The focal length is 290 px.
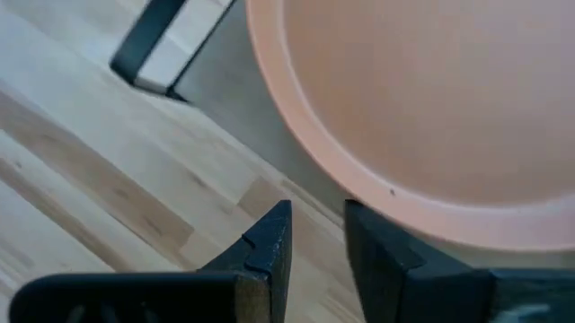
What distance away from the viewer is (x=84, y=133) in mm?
293

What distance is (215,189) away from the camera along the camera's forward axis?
28.4 cm

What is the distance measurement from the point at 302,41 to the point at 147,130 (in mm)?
232

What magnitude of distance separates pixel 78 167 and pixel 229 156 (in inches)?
6.24

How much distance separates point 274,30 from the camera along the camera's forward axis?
0.104 meters

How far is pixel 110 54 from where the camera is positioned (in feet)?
0.942

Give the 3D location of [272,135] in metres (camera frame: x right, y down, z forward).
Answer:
(-0.009, -0.012, 0.131)

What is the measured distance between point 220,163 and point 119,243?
5.32 inches

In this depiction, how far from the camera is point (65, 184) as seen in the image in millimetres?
297

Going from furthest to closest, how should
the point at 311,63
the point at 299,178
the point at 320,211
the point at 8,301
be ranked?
1. the point at 8,301
2. the point at 320,211
3. the point at 299,178
4. the point at 311,63

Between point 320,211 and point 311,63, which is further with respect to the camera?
point 320,211

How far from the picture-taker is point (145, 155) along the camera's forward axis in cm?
28.9

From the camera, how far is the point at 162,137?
0.286 m

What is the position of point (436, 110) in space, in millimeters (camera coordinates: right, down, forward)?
(58, -21, 117)

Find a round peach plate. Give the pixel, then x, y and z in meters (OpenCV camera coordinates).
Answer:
(431, 108), at (0.056, -0.022, 0.117)

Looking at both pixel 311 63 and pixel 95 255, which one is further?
pixel 95 255

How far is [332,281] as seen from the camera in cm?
27.9

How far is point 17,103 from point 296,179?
337 millimetres
